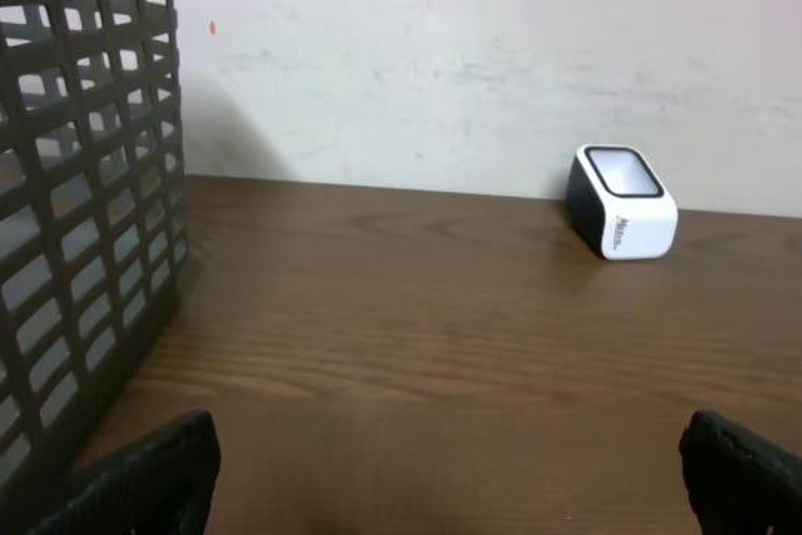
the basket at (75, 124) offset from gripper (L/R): 17.0 cm to the left
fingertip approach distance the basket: 15.5 cm
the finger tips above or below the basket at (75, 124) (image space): Below
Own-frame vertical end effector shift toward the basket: Up
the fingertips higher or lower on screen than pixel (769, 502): Higher
